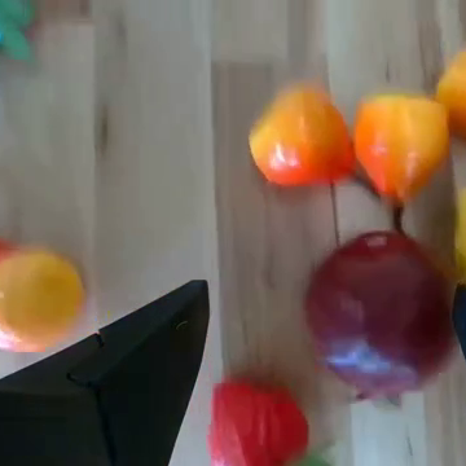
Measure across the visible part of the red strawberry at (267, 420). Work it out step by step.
True span ≈ 3.0 cm
Opposite edges: (211, 420), (306, 420)
Span in pixels = 306 − 211 = 95 px
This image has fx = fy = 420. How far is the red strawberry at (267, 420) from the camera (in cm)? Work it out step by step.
Distance from the camera = focal length × true span ÷ span in pixels = 420 × 3.0 ÷ 95 = 13.3 cm
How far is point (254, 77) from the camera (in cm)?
15.7
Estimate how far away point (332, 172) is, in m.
0.139
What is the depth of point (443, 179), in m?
0.155
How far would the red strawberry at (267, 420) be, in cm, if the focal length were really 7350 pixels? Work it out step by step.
Distance from the camera = focal length × true span ÷ span in pixels = 7350 × 3.0 ÷ 95 = 232.1 cm
